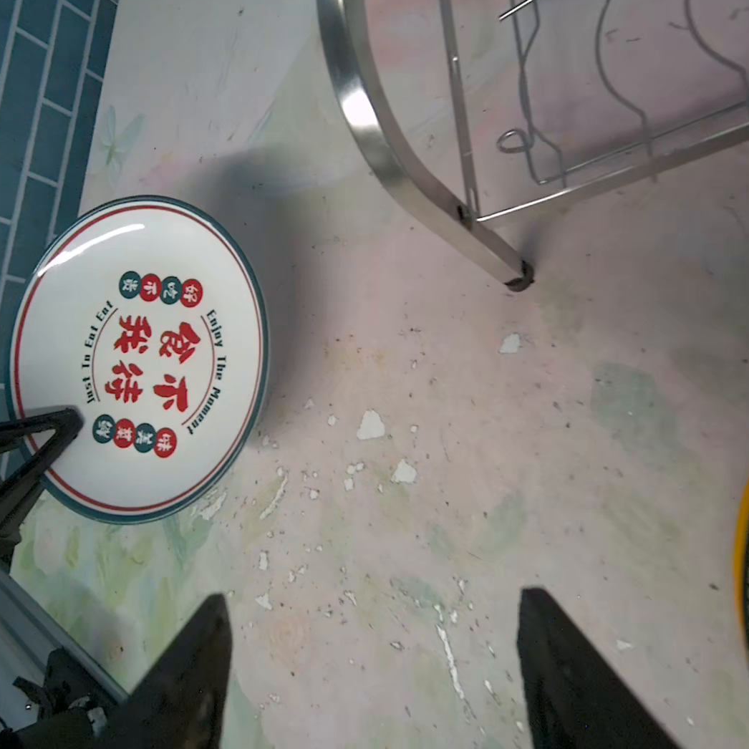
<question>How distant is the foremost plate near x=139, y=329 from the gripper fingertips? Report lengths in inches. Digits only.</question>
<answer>11.4</answer>
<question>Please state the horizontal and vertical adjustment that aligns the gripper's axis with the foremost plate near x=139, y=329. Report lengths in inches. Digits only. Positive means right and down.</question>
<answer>[-6.2, 2.3]</answer>
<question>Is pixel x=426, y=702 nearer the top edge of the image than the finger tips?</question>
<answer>no</answer>
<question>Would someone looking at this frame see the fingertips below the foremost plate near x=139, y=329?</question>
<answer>yes</answer>
